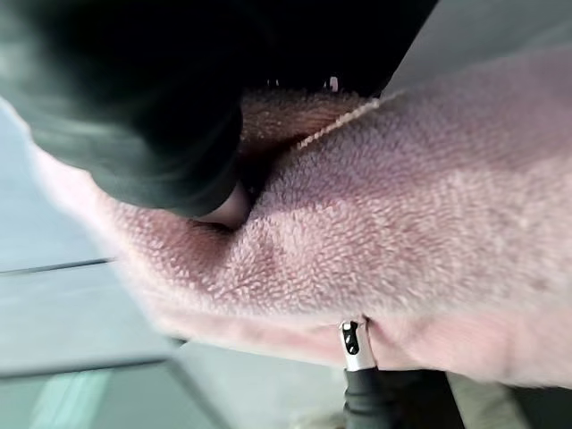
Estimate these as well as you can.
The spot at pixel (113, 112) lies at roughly 4.6 cm from the camera.
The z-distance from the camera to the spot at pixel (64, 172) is 8.6 cm.
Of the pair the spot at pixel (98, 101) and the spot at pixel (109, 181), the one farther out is the spot at pixel (109, 181).
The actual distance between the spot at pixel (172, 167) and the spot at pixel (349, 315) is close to 7.1 cm.
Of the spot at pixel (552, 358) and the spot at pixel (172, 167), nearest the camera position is the spot at pixel (172, 167).
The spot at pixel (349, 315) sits 9.3 cm from the camera.
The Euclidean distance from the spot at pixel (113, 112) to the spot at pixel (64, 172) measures 5.5 cm.
